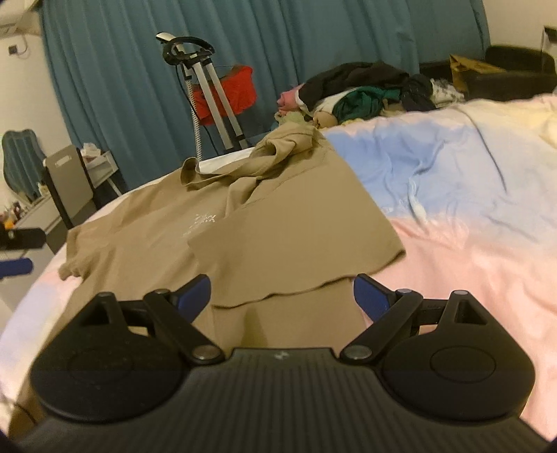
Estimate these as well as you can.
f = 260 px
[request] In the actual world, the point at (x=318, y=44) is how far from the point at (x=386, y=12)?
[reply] Approx. 17.5 inches.
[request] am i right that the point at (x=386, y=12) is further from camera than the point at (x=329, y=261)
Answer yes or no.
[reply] Yes.
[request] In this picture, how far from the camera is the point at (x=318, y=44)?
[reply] Approx. 45.3 inches.
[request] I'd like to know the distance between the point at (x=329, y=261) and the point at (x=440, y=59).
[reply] Approx. 61.1 inches.
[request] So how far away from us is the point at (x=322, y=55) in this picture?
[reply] Approx. 46.6 inches.
